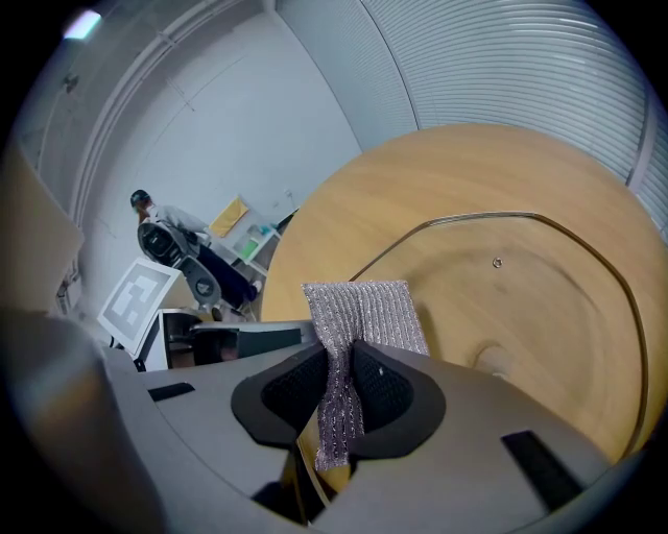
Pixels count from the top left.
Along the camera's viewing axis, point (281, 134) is 55 inches out.
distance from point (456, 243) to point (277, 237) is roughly 54 inches
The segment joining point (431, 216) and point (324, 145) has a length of 76 inches.
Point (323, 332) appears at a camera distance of 4 inches.
